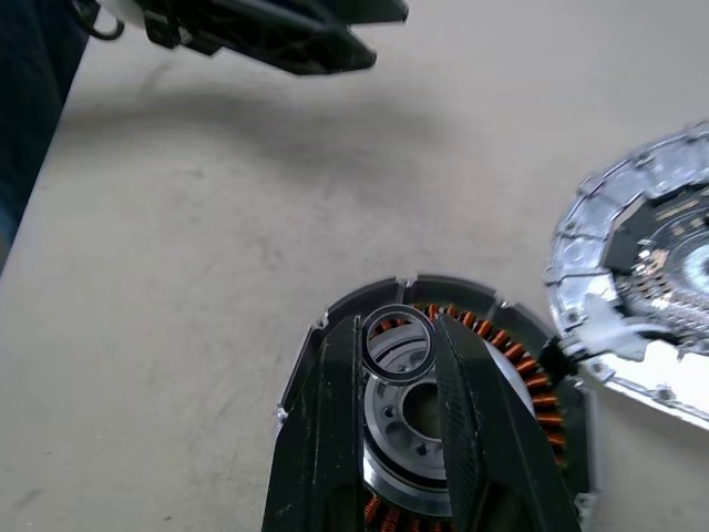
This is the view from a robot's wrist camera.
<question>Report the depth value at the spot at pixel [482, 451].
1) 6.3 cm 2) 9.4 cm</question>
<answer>1</answer>
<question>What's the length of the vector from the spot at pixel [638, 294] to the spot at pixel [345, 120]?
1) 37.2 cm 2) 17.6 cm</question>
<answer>2</answer>
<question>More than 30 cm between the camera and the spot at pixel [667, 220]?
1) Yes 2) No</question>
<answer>2</answer>
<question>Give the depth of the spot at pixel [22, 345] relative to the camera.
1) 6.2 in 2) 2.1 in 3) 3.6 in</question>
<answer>1</answer>
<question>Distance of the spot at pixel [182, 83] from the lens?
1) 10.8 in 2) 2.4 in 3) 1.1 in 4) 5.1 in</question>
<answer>1</answer>
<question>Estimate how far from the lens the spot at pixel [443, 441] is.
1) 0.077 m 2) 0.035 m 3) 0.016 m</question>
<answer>1</answer>
